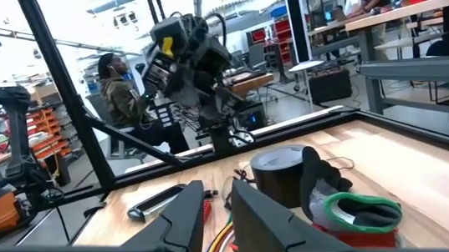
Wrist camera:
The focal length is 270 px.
hand lateral shift for the spool seen at 272,180 (centimeters; positive means right): +11.9
the spool seen at 272,180 depth estimate (centimeters): 43.3
